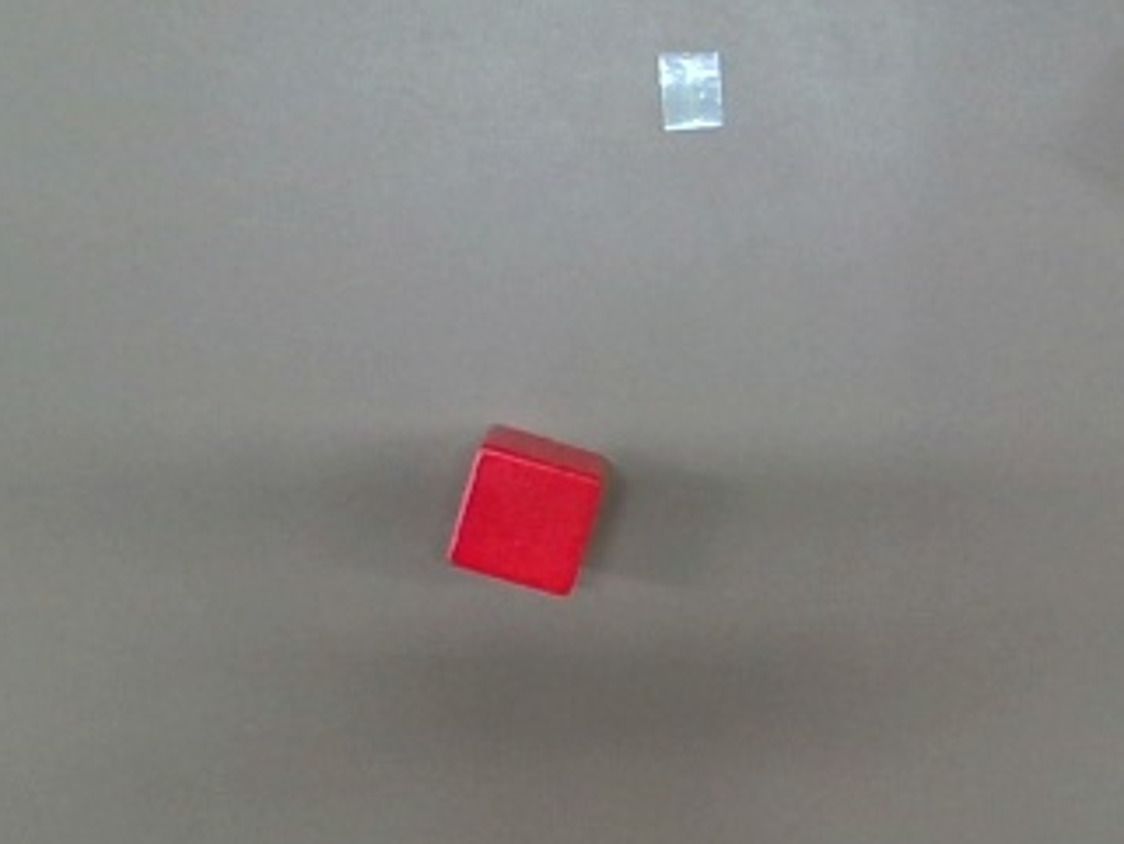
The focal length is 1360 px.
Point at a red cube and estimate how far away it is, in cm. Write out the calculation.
Position in the image: (526, 513)
Opposite edges: (463, 491), (593, 530)
Size in pixels = sqrt((593 - 463)^2 + (530 - 491)^2) = 136 px
Real size: about 5.2 cm
Depth = focal length * real size / size in pixels = 1360 * 5.2 / 136 = 52.0 cm
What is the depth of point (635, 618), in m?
0.579
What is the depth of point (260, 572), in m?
0.572
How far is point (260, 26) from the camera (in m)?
0.539
